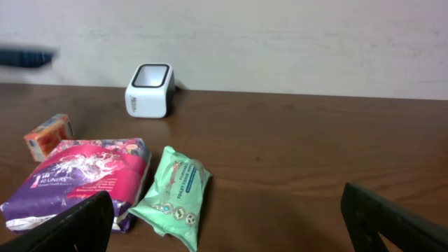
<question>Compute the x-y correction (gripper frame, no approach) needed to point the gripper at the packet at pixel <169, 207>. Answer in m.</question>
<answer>left 0.057 meters; down 0.110 meters</answer>
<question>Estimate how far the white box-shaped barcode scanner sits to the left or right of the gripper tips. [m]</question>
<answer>left 0.146 meters</answer>
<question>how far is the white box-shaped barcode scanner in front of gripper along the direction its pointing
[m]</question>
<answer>0.380 meters</answer>
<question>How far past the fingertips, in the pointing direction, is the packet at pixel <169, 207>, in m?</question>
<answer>0.112 meters</answer>
